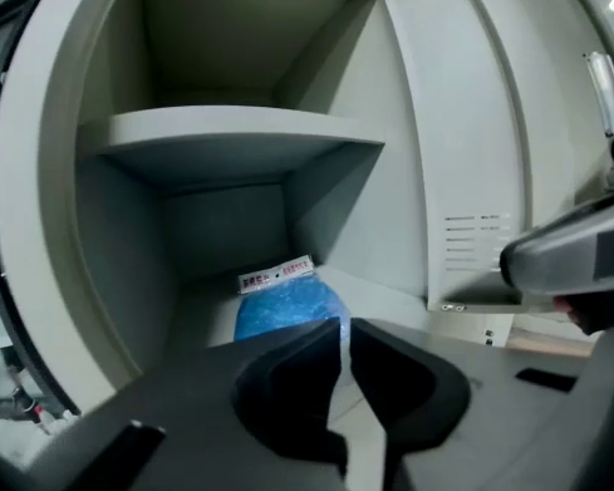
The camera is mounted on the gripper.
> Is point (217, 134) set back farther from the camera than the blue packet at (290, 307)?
No
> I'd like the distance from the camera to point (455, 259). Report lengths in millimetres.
Approximately 161 mm
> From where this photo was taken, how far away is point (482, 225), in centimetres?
Approximately 13.3 cm
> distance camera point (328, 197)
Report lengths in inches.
Approximately 12.8 in
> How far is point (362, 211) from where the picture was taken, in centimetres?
Approximately 26.0 cm
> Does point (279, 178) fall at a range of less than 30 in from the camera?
Yes
